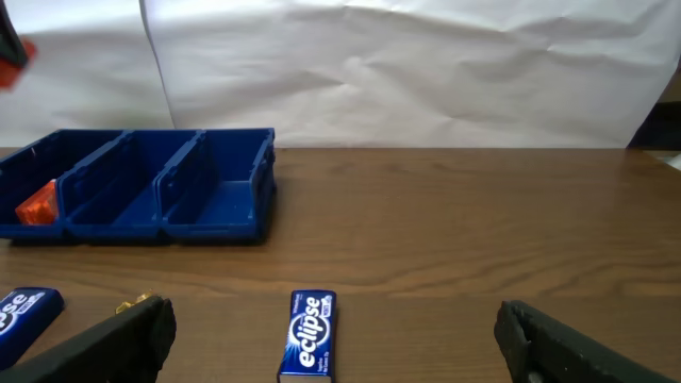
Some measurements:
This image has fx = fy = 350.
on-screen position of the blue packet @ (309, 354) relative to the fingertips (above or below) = below
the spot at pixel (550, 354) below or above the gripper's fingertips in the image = below
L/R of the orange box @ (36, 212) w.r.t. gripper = left
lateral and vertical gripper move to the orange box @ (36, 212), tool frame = 34.6 cm left, 12.9 cm down
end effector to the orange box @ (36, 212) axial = 25.5 cm
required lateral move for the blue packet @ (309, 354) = left
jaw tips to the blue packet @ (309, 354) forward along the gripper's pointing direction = 9.0 cm
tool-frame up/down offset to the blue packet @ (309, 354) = 14.3 cm down
